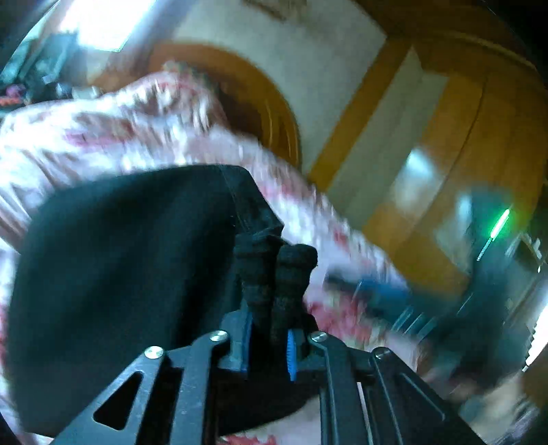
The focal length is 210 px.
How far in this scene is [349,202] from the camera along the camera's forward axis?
1.699 metres

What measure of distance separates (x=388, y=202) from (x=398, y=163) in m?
0.353

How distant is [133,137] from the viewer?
1.522ft

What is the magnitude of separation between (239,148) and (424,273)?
54.54 inches

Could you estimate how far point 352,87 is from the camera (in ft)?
5.637

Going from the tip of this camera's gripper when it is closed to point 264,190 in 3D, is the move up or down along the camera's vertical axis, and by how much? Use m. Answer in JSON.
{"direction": "up", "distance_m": 0.174}

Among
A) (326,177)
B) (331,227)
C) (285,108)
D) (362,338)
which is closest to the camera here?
(362,338)

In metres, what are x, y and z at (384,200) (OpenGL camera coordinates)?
(0.863, 0.289, -1.395)

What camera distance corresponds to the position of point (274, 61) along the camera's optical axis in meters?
1.359

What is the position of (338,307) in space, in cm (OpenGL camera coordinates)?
(12.0, -11.8, -33.9)

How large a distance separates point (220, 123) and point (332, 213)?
0.958 meters

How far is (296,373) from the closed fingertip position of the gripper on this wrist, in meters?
0.072

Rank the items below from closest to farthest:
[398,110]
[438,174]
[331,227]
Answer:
[331,227]
[438,174]
[398,110]

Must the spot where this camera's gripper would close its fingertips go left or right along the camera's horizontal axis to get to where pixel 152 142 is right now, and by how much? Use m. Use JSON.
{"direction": "left", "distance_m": 0.352}

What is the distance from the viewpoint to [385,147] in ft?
4.715

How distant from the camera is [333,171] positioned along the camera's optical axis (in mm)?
1982

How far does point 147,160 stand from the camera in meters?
0.428

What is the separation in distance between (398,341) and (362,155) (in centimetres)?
146.0

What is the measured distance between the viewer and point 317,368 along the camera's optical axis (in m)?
0.060

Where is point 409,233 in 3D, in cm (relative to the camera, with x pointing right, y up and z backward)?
(97.7, 3.7, -123.8)

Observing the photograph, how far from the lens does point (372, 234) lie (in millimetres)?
1450

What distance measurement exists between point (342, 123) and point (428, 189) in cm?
122.2

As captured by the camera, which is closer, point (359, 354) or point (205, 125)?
point (359, 354)

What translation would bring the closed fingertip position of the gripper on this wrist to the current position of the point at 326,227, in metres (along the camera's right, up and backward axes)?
(0.158, 0.066, -0.433)

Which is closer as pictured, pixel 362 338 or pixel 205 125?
pixel 362 338

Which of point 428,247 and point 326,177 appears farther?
point 326,177

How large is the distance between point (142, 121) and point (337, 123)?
2.058m
